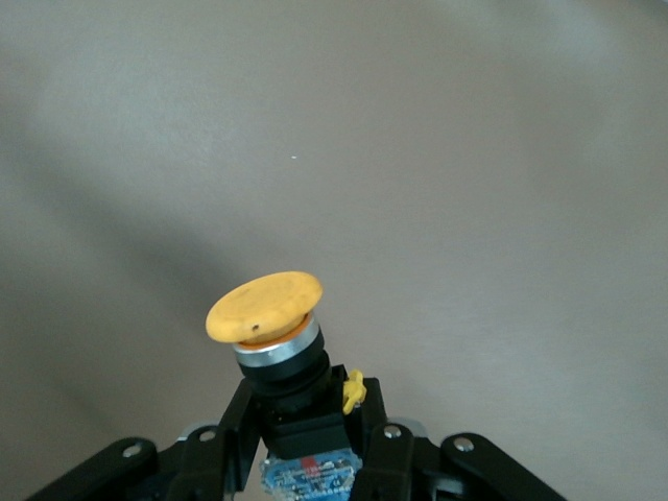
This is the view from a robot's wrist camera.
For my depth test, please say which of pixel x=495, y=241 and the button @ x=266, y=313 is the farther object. pixel x=495, y=241
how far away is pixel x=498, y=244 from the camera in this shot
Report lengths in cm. 31.5
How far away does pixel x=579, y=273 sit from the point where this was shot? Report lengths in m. 0.312
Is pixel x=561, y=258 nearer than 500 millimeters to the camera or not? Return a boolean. true
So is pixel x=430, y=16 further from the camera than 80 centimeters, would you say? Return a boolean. false
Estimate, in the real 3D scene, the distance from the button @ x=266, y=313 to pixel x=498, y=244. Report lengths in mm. 241
